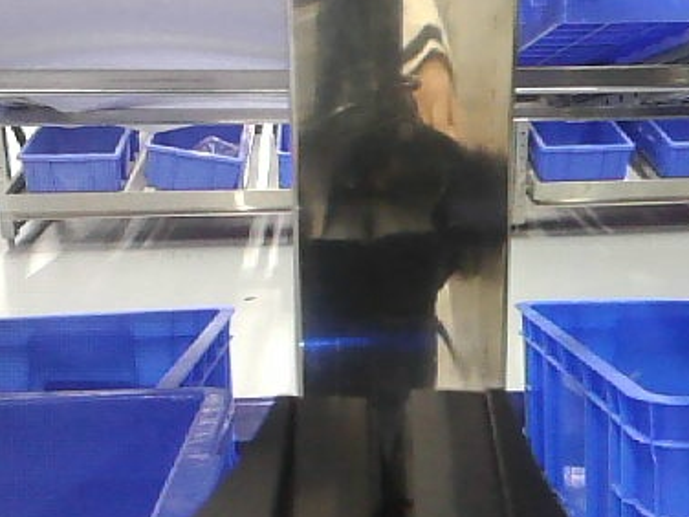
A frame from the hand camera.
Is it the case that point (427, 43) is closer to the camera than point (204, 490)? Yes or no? yes
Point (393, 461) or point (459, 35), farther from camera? point (459, 35)
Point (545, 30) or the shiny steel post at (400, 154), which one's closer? shiny steel post at (400, 154)
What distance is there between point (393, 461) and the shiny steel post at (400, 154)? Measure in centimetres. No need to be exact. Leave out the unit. 13
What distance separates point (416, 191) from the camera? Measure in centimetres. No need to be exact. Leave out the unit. 23
